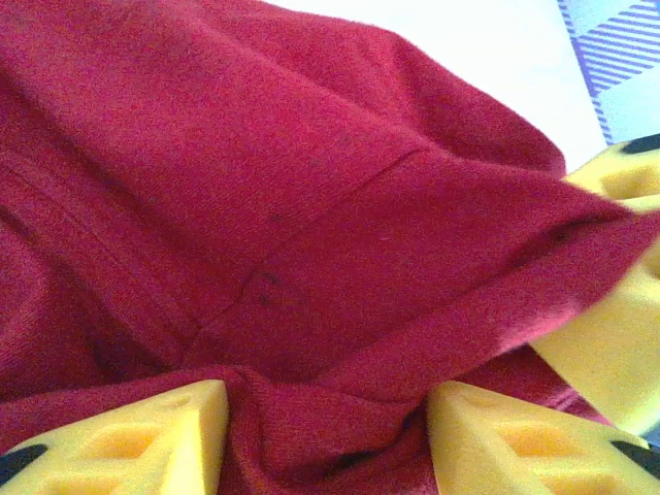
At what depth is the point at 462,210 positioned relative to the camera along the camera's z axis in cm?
8.9

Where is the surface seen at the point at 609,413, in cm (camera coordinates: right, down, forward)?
(5.3, 3.0, 7.4)

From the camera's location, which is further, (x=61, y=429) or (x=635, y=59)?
(x=635, y=59)

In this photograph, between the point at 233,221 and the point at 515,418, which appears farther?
the point at 233,221

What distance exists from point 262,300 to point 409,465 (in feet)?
0.163

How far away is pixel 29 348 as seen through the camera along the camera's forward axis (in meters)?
0.098

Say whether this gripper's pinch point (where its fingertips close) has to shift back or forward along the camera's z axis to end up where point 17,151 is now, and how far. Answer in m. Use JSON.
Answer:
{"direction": "forward", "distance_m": 0.020}

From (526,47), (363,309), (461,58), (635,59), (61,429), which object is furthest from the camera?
(635,59)

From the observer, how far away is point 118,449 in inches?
2.80

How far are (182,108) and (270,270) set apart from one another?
4.9cm

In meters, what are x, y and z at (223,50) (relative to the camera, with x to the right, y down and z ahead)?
(-0.027, -0.054, 0.109)

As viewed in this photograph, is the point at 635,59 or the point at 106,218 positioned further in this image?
the point at 635,59

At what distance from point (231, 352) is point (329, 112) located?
6.5 cm

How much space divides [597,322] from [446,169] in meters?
0.042

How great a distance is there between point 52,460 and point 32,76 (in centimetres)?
10.3

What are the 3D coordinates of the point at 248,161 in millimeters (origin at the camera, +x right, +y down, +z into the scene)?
(-19, -22, 101)

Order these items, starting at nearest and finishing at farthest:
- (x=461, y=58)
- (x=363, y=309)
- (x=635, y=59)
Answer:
(x=363, y=309) < (x=461, y=58) < (x=635, y=59)

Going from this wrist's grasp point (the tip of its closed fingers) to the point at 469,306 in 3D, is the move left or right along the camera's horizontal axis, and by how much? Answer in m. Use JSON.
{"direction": "right", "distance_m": 0.028}

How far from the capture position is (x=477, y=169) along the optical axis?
0.290ft

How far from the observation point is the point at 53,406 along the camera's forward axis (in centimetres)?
8.6

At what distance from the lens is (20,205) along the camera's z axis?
107 millimetres

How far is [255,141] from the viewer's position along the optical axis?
101mm

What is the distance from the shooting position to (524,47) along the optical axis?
1.428 ft

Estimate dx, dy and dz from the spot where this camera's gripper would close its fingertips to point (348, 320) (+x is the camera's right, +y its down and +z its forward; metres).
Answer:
(0.005, -0.018, 0.004)

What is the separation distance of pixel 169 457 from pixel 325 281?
5.0 centimetres

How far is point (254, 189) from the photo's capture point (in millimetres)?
100

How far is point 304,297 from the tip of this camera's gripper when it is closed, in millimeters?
25
